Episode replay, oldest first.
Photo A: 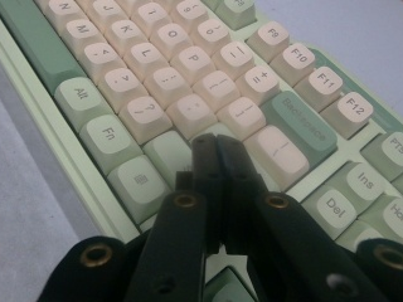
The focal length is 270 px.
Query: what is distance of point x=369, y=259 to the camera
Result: 6 cm
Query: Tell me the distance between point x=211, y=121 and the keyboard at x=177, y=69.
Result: 3 cm
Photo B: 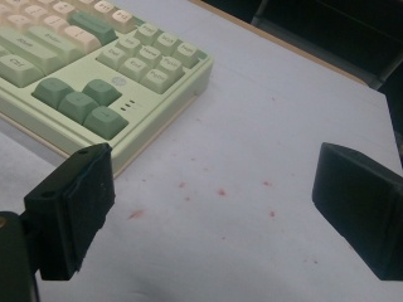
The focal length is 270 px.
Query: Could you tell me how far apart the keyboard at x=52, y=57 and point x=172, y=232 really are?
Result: 14 cm
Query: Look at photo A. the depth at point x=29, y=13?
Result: 13 cm
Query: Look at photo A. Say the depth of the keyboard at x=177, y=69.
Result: 13 cm
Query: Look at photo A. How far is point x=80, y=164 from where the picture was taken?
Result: 11 cm
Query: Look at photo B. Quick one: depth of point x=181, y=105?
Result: 22 cm
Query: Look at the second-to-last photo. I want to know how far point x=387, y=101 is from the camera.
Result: 20 cm
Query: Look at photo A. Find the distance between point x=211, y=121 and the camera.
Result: 12 cm
